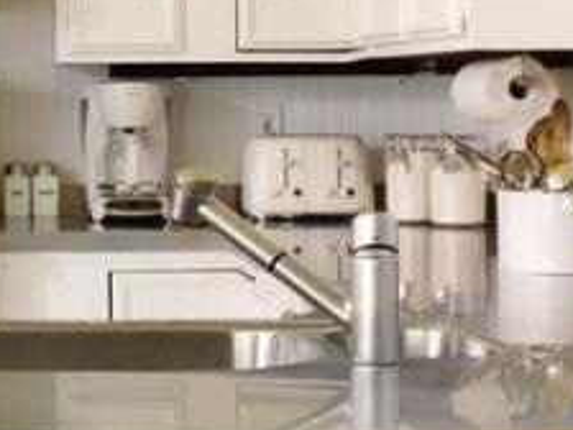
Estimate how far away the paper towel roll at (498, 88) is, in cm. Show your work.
Edges: (449, 93), (559, 93)
True span: about 22.2 cm
Span in the image = 559 - 449 = 110 px
Focal length: about 2150 px
Distance = focal length * true span / span in the image = 2150 * 22.2 / 110 = 433.9 cm
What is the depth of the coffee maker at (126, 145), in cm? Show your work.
Edges: (125, 81), (127, 226)
True span: about 35.5 cm
Span in the image = sqrt((127 - 125)^2 + (226 - 81)^2) = 145 px
Distance = focal length * true span / span in the image = 2150 * 35.5 / 145 = 526.4 cm
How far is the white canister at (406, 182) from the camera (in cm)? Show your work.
Edges: (408, 138), (408, 226)
True span: about 19.9 cm
Span in the image = 226 - 138 = 88 px
Distance = focal length * true span / span in the image = 2150 * 19.9 / 88 = 486.2 cm
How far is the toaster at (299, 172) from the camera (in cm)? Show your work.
Edges: (241, 181), (373, 181)
True span: about 31.4 cm
Span in the image = 373 - 241 = 132 px
Distance = focal length * true span / span in the image = 2150 * 31.4 / 132 = 511.4 cm
